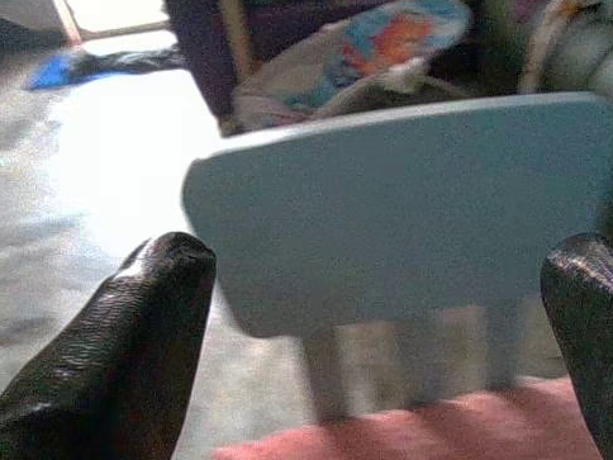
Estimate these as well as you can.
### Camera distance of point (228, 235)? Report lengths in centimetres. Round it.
42 cm

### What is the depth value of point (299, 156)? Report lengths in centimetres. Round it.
39 cm

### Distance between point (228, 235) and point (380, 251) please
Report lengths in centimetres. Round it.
12 cm

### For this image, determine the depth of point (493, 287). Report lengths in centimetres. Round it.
45 cm

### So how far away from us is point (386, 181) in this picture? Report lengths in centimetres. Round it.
40 cm

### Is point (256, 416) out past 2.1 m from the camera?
no

